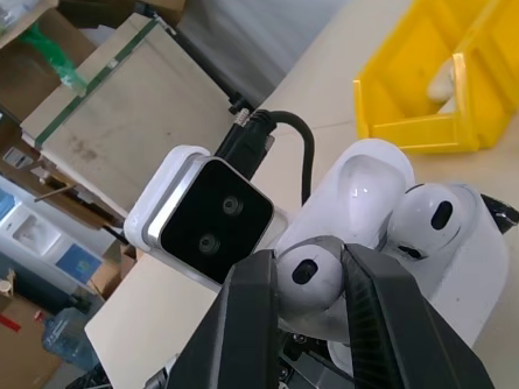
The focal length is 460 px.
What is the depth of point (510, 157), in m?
0.310
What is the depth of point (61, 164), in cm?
108.3
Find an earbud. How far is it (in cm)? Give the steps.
Location: (426, 220)
Opposite edges: (402, 198), (447, 242)
Size in pixels = √((447 - 402)² + (242 - 198)²) = 63 px
Real size ≈ 1.9 cm
Depth = focal length · real size / size in pixels = 460 · 1.9 / 63 = 13.9 cm
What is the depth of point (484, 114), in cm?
31.3
